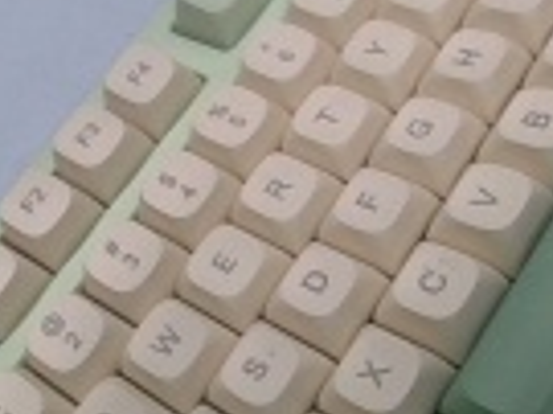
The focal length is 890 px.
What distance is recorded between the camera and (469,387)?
5.81 inches

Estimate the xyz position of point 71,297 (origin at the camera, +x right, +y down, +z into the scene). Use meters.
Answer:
(-0.041, 0.018, 0.176)

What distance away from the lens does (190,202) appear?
0.595ft

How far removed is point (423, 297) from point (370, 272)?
0.040ft

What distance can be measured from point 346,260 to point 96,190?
0.06 meters

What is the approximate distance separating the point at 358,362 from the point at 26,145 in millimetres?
145

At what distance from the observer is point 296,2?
201mm

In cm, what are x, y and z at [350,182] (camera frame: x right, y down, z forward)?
(1.4, -0.5, 17.5)

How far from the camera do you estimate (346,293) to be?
16.3 centimetres

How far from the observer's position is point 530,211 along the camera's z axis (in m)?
0.16

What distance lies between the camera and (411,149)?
175 millimetres

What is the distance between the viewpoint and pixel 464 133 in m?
0.17

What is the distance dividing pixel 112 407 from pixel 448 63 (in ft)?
0.31

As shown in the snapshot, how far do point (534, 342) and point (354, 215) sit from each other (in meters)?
0.04

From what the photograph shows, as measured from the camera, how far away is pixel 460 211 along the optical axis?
0.16 metres

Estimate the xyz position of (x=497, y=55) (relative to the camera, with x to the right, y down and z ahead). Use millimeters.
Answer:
(43, -30, 180)

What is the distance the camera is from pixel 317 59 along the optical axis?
7.63 inches

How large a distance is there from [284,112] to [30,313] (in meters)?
0.07
